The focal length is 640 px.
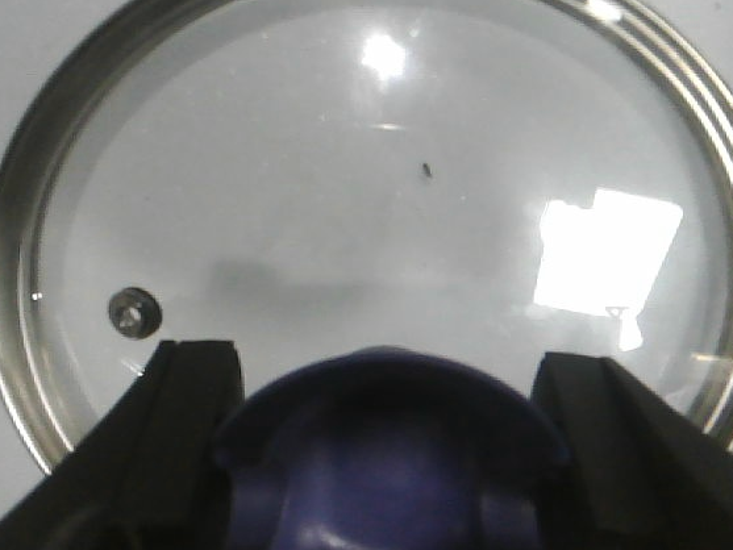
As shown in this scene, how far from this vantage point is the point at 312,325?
158mm

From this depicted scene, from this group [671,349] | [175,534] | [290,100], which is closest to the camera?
[175,534]

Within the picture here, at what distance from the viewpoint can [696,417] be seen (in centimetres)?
16.0

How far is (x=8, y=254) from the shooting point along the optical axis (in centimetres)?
14.9

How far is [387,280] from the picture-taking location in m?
0.152

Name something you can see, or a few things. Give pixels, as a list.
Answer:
- lid [384, 187]

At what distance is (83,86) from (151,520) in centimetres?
9.4

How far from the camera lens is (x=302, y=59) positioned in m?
0.130

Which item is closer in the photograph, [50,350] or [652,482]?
[652,482]

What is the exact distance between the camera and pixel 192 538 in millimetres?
79

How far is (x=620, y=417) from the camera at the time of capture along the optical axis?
9.5cm

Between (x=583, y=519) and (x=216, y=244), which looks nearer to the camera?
(x=583, y=519)

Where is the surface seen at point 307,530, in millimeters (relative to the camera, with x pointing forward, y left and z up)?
(94, 8, -36)

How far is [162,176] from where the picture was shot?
142 millimetres

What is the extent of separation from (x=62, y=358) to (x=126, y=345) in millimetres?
17

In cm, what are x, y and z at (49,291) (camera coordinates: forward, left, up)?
(15.5, 7.4, -0.4)

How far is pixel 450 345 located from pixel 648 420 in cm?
7.3
